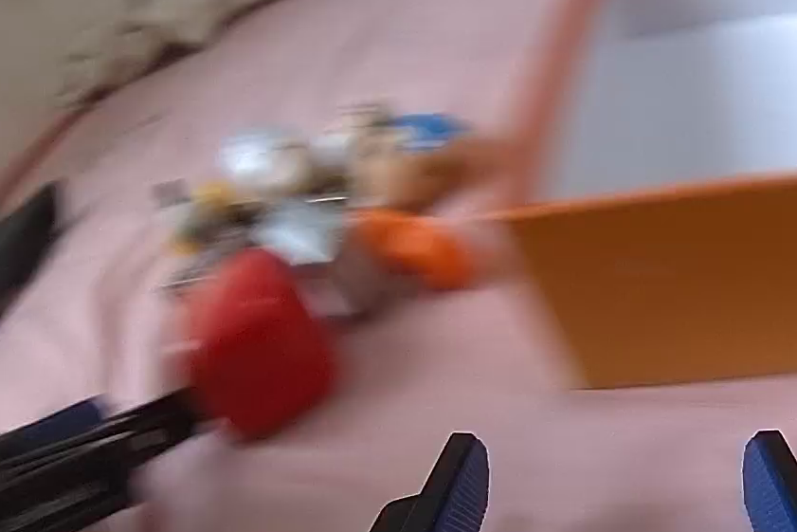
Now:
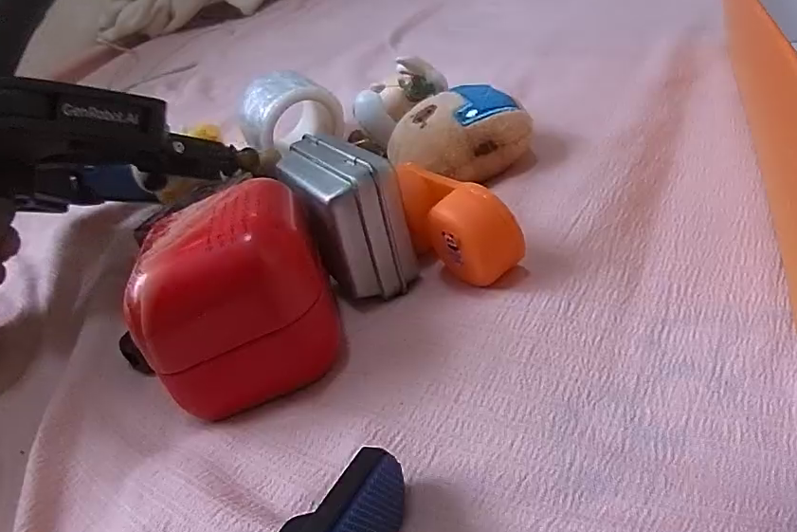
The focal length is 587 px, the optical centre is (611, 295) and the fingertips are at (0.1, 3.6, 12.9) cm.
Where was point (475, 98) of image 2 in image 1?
[423, 126]
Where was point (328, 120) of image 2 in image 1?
[297, 166]
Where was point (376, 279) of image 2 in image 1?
[356, 303]
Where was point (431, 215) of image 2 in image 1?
[394, 249]
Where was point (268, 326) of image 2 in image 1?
[282, 367]
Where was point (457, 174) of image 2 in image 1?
[412, 196]
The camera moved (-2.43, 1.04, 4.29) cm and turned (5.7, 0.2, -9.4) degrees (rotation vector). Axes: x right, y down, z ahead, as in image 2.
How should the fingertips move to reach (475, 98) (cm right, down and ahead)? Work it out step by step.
In image 1: (423, 126)
Lens distortion: large, but it mostly cancels out here
Corrected for the turn = (423, 126) rotated by (-5.7, -0.2, 9.4) degrees = (450, 160)
Parallax in y = 160 - 98 = 62 px
Pixels from centre = 160 - 295 = -135 px
Depth = (focal length * move down - pixels from centre * move ahead) / parallax = (587 * 1.04 - (-135) * 4.29) / 62 = (610.48 - (-579.15)) / 62 = 1189.63 / 62 = 19.2 cm
Right of the camera ~ -4.8 cm
Down from the camera ~ -6.9 cm
Offset = (right, down, depth) - fingertips = (-4.8, -6.9, 19.2) - (0.1, 3.6, 12.9) = (-4.9, -10.5, 6.3) cm
Between the fingers? no
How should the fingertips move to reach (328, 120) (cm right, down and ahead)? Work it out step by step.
In image 1: (297, 166)
Lens distortion: too large to triangulate
Estimated depth ~ 23.6 cm
Right of the camera ~ -12.9 cm
Down from the camera ~ -7.9 cm
Offset = (right, down, depth) - fingertips = (-12.9, -7.9, 23.6) - (0.1, 3.6, 12.9) = (-13.0, -11.5, 10.7) cm
Between the fingers? no
